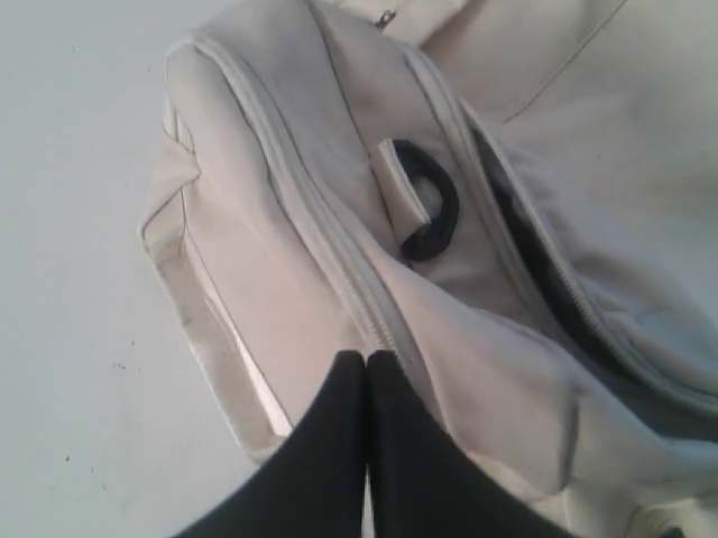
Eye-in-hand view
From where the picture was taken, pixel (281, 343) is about 293 millimeters away.
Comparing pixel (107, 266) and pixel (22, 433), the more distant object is pixel (107, 266).
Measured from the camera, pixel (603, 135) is 350 millimeters away.
